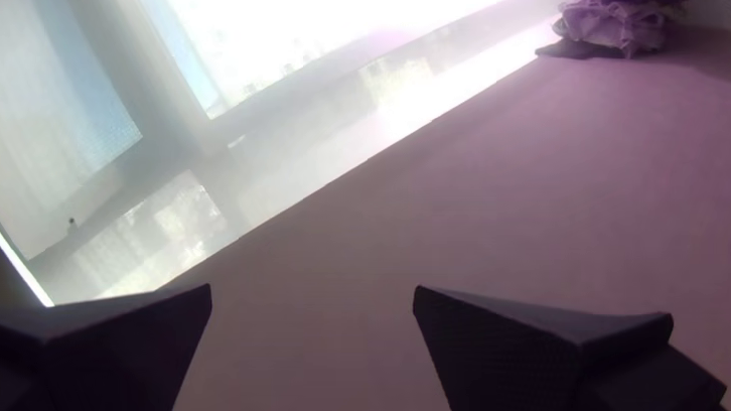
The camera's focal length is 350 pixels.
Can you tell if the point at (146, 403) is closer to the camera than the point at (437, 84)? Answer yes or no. Yes.
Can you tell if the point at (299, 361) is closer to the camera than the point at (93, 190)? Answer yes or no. Yes.
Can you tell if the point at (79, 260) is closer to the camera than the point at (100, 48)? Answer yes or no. No.
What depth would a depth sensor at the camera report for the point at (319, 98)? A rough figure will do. Maybe 26in.
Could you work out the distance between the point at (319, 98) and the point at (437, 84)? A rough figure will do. They're about 11in apart.
